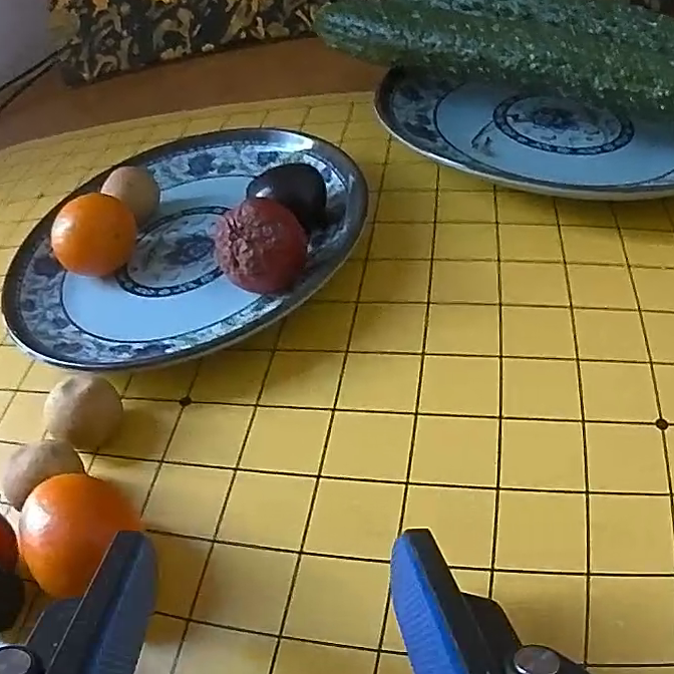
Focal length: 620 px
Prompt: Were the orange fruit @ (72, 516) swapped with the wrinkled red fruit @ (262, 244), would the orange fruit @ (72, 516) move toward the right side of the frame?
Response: yes

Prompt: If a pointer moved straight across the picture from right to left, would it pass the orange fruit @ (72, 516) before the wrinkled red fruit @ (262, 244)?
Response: no

